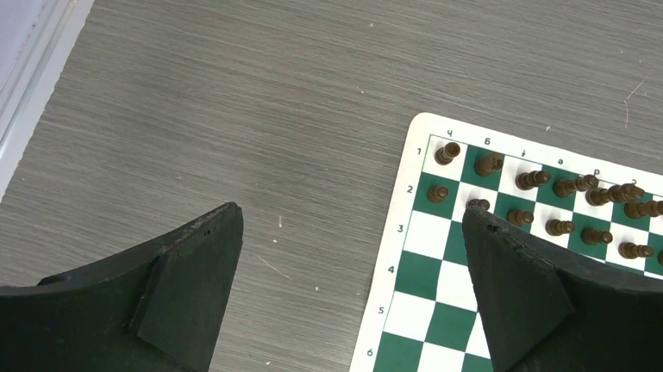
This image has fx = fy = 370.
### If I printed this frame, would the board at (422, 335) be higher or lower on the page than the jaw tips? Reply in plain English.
In the frame, the board at (422, 335) appears lower than the jaw tips.

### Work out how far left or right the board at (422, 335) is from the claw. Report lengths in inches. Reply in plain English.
The left/right gap between the gripper fingers and the board measures 2.3 in to the right.

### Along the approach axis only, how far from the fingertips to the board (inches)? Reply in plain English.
In the pointing direction, the distance still to close between the jaws and the board is 0.5 in.

